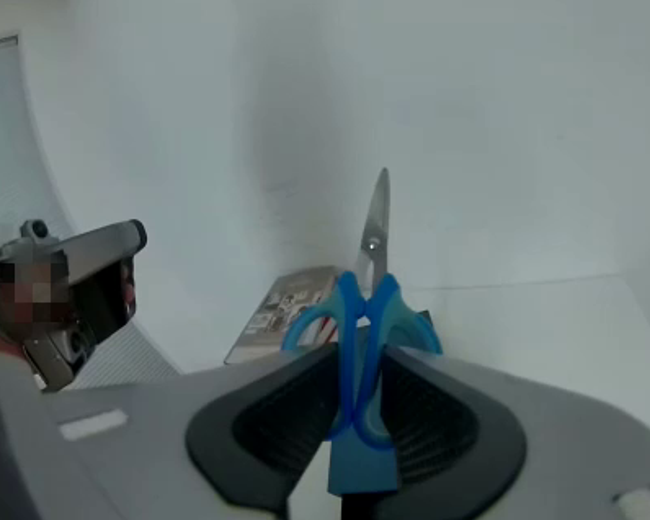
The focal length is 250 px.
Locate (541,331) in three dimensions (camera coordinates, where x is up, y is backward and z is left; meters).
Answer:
(-0.123, -0.295, -0.328)

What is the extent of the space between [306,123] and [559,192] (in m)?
0.446

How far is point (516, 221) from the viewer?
0.327 m

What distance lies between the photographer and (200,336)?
1.174 m

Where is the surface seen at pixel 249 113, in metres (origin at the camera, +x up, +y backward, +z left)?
(0.296, -0.454, 0.165)

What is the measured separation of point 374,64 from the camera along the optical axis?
0.978 ft

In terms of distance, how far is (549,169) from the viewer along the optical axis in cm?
25.7

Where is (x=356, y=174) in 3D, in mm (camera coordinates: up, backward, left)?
(154, -423, -56)

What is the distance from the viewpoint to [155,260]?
1005mm

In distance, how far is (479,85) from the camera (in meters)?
0.247

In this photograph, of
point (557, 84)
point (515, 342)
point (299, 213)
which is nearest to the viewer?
point (557, 84)

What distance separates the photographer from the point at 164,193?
727 mm

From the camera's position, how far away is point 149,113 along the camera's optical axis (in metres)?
0.580

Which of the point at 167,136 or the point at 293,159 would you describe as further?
the point at 167,136

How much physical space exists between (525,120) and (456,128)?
0.102 metres

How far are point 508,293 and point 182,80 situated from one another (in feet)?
2.828

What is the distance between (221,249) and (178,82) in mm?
467

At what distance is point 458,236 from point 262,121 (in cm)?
44.2

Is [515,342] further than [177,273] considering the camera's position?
No

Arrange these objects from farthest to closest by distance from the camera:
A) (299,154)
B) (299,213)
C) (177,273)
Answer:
(177,273)
(299,213)
(299,154)

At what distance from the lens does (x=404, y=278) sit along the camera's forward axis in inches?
19.99

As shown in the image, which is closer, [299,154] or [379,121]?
[379,121]

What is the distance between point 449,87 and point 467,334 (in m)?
0.390
